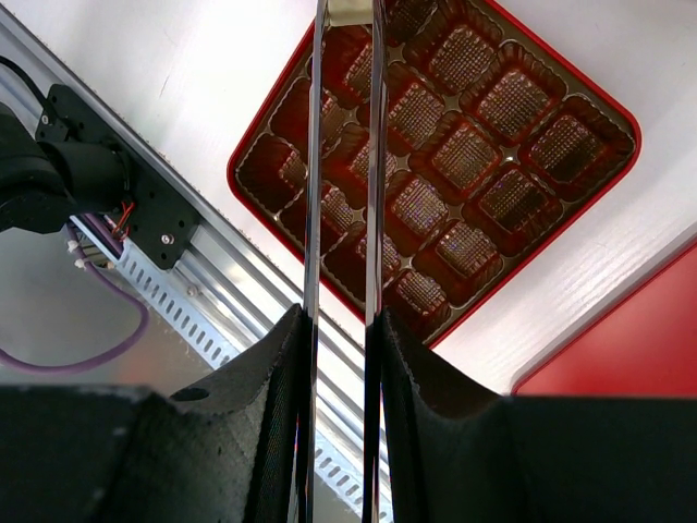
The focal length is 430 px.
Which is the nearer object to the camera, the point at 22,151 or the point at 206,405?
the point at 206,405

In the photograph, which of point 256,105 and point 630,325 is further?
point 256,105

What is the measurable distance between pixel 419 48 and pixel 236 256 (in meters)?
0.222

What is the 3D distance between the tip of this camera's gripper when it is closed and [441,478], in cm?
9.5

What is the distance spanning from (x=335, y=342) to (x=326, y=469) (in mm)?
129

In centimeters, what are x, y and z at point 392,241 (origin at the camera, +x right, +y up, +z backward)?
(2.8, 1.3, -28.3)

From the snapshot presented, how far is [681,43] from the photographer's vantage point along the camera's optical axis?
0.747ft

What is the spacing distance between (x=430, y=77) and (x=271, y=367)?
233 mm

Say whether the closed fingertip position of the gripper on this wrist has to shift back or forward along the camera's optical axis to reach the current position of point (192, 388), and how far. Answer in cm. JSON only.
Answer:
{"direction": "back", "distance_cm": 7.0}

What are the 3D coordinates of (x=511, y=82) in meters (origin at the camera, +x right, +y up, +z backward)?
(0.097, 0.108, -0.256)

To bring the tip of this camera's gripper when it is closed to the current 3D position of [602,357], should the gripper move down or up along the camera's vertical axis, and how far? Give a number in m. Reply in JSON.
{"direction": "down", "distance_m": 0.045}

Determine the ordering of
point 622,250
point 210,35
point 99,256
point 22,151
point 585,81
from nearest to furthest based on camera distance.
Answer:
1. point 585,81
2. point 622,250
3. point 22,151
4. point 210,35
5. point 99,256

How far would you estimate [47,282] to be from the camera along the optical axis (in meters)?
0.482

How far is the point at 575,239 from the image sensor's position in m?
0.269

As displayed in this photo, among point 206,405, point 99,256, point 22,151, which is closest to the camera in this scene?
point 206,405

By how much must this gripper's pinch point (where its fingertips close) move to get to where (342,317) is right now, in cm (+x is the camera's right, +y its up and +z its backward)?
(-0.4, -2.8, -20.0)

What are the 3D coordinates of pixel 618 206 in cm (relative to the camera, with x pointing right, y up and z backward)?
(16.2, 3.3, -25.6)

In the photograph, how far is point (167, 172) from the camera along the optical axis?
0.380 meters

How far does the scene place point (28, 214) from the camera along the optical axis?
0.304m

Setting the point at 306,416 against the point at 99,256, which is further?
the point at 99,256

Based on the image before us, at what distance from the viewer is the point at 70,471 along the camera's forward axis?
0.030 metres

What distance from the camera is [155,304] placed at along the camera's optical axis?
16.73 inches

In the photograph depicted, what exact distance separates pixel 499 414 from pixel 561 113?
0.848 ft

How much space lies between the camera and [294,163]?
0.299 meters

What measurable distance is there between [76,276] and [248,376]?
46.6 cm

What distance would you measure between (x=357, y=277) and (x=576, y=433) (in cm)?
25.5

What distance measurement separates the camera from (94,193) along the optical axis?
35.5 cm
